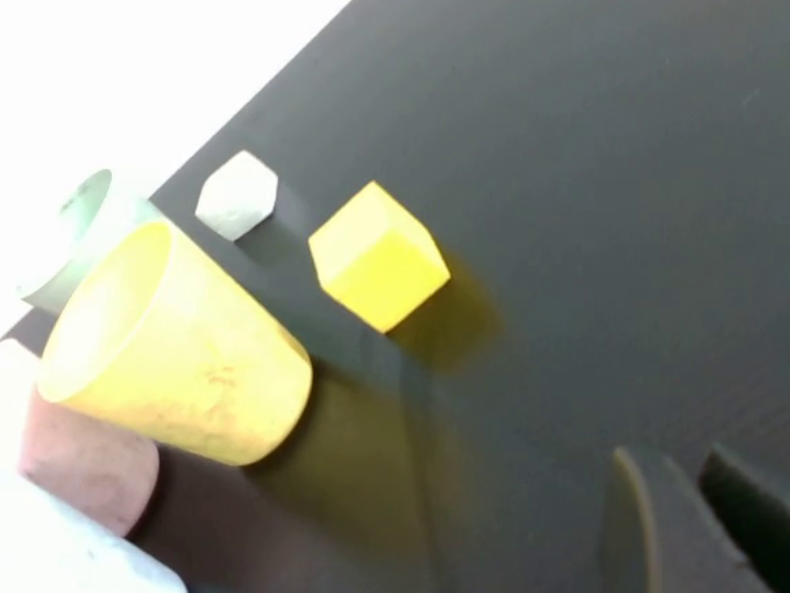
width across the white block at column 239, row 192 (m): 0.048
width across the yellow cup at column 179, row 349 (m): 0.066
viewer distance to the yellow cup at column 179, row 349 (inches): 11.3
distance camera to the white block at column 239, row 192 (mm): 456
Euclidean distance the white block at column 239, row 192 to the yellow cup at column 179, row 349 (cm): 18.3
